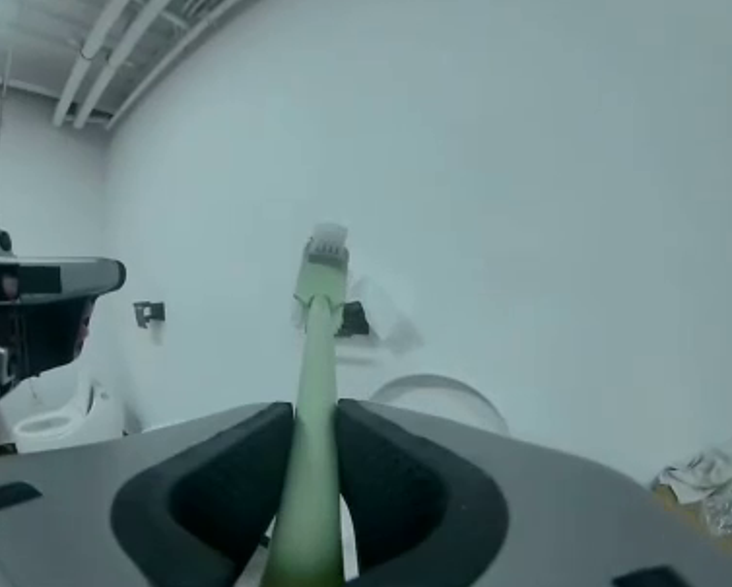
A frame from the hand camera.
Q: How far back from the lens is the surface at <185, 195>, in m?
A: 1.19 m, roughly.
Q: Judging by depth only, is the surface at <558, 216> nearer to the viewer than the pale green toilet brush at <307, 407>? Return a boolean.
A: false
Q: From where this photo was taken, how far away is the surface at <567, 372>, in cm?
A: 61 cm or so.
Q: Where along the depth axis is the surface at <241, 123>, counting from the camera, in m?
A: 1.01 m, roughly.
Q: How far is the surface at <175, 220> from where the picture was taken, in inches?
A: It's about 49 in away.
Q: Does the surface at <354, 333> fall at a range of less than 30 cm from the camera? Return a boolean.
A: false
